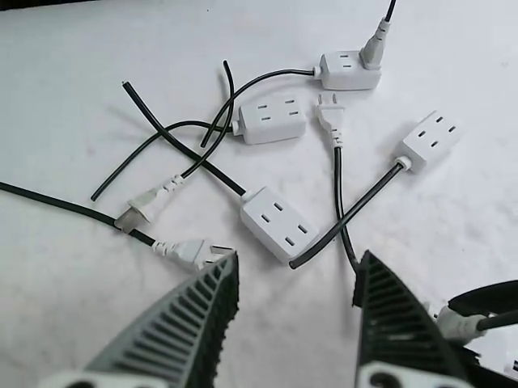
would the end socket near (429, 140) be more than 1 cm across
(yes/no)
Yes
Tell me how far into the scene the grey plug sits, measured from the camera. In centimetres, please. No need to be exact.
26
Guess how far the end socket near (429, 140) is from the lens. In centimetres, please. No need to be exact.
24
